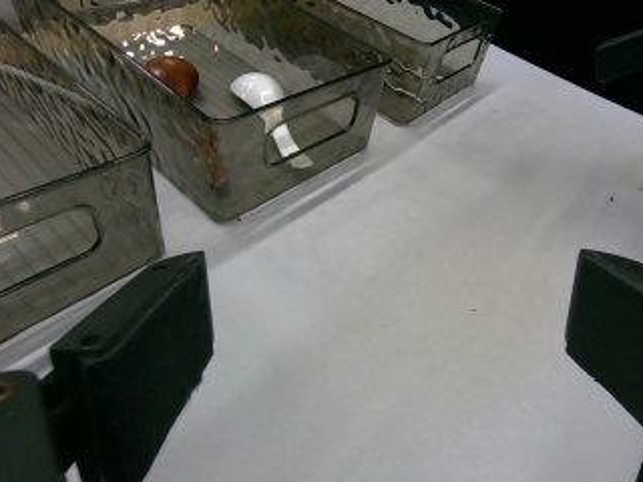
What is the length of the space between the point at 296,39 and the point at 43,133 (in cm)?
20.1

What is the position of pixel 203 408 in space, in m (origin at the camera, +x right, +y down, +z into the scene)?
(-0.054, 0.077, 0.205)

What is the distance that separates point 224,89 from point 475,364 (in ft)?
0.999

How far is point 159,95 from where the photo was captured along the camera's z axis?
0.251 metres

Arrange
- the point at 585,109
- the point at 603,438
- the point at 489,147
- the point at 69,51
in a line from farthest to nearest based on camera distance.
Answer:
the point at 585,109 → the point at 489,147 → the point at 69,51 → the point at 603,438

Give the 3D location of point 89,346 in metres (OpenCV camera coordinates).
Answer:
(-0.033, 0.015, 0.064)

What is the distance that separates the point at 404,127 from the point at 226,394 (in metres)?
0.279

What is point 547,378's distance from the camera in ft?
0.773

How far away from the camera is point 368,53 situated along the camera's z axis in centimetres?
31.7

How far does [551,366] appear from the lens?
24.1 centimetres

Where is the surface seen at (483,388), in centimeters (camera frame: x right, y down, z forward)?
(8.7, 7.9, 22.7)

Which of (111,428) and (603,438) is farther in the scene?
(603,438)

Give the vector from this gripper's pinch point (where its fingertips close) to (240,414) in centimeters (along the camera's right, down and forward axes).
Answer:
(-5.6, 7.3, 9.2)

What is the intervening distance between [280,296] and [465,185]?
0.184 meters

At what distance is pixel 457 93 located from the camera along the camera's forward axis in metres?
0.441

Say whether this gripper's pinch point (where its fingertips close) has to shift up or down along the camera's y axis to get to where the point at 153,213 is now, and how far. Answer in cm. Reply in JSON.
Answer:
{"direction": "up", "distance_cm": 2.2}

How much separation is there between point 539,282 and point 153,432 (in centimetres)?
27.2

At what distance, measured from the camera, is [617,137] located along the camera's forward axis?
0.437m

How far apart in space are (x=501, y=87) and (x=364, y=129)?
0.774ft

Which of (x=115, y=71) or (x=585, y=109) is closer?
(x=115, y=71)

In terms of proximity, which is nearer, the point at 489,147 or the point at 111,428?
the point at 111,428

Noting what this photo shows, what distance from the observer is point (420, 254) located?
0.945 feet

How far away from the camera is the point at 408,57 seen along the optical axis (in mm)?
348

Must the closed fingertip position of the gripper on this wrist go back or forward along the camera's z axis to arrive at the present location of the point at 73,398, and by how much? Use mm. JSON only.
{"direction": "back", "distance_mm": 49}

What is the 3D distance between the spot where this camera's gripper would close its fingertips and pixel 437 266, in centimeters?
18.0

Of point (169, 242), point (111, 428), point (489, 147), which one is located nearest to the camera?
point (111, 428)

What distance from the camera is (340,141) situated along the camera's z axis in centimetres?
32.0
